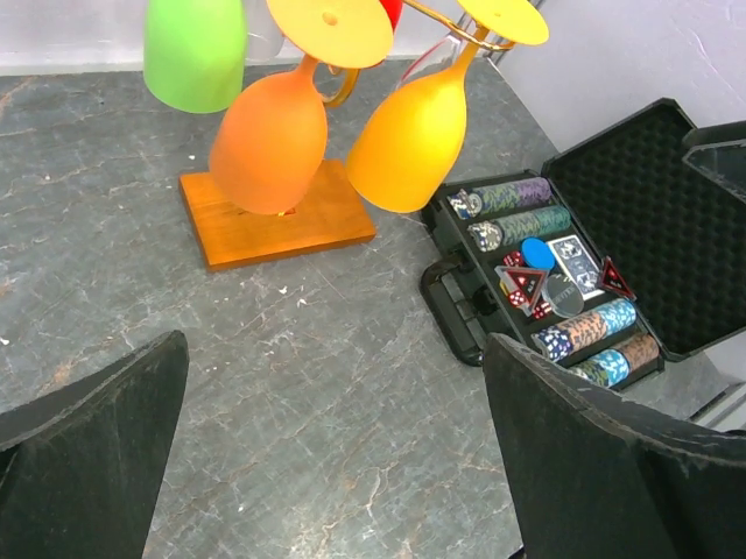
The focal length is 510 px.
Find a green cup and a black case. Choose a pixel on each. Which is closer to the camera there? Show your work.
Green cup: pixel (192, 28), depth: about 36.1 cm
Black case: pixel (718, 273), depth: about 66.8 cm
Compare the depths: 36.1 < 66.8
Answer: green cup
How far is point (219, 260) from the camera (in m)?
0.534
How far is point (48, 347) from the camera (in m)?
0.453
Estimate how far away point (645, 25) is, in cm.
77.0
